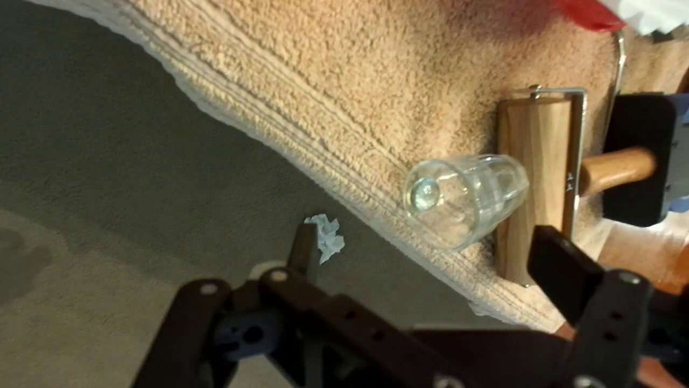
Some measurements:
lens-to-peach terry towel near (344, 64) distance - 7.8 inches.
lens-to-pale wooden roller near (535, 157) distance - 9.1 inches.
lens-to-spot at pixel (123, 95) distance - 31.8 inches.
